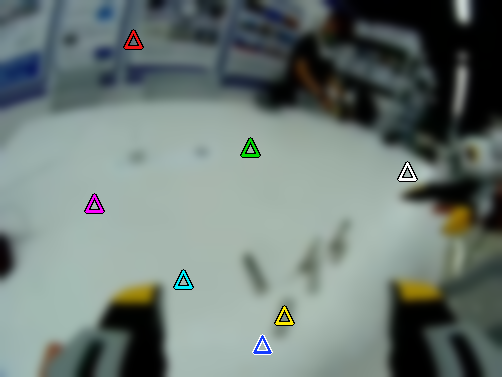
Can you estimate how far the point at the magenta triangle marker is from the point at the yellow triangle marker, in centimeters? 34.2
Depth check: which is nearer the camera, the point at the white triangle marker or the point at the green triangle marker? point at the green triangle marker
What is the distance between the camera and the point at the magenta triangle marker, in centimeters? 29.5
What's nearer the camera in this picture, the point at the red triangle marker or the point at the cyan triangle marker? point at the cyan triangle marker
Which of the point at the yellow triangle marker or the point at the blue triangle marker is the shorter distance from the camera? point at the blue triangle marker
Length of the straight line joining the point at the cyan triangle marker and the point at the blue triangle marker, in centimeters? 11.9
